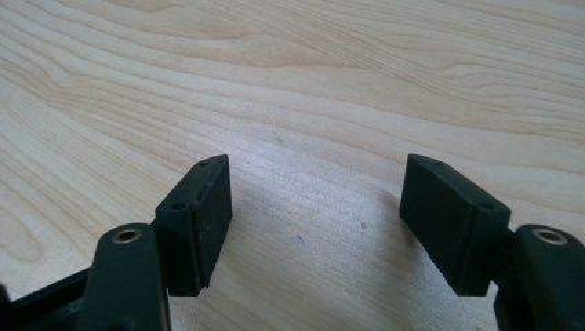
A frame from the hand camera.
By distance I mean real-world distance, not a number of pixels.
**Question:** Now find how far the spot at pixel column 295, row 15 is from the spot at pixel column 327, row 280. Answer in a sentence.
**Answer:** Measured point to point, the spot at pixel column 327, row 280 and the spot at pixel column 295, row 15 are 0.133m apart.

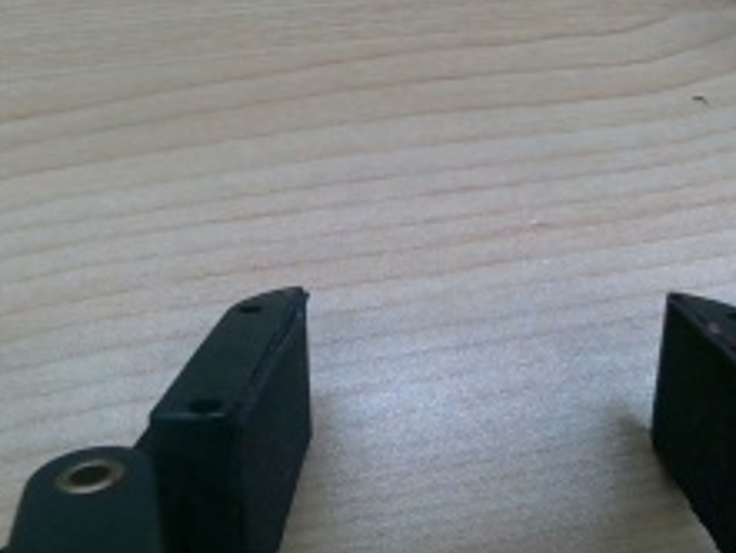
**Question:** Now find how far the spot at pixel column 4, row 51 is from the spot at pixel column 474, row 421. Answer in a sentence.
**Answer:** Measured point to point, the spot at pixel column 474, row 421 and the spot at pixel column 4, row 51 are 0.124m apart.

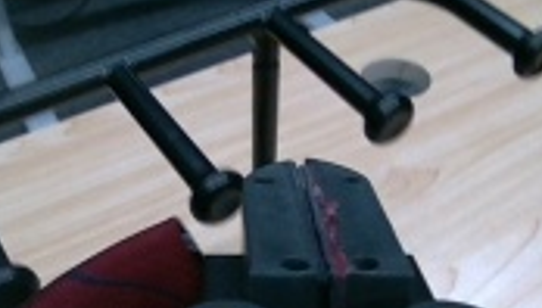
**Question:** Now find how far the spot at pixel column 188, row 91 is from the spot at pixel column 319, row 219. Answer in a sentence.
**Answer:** Measured point to point, the spot at pixel column 319, row 219 and the spot at pixel column 188, row 91 are 0.388m apart.

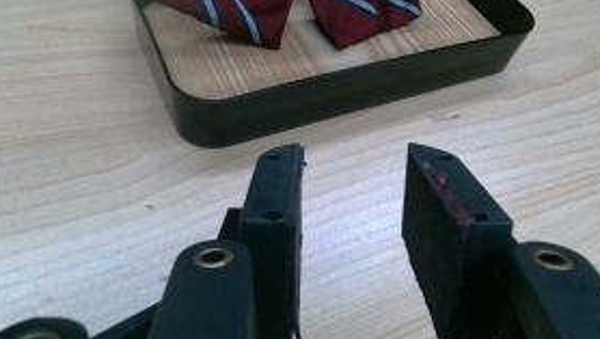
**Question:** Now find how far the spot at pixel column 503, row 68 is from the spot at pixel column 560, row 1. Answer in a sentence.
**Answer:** Measured point to point, the spot at pixel column 560, row 1 and the spot at pixel column 503, row 68 are 0.111m apart.

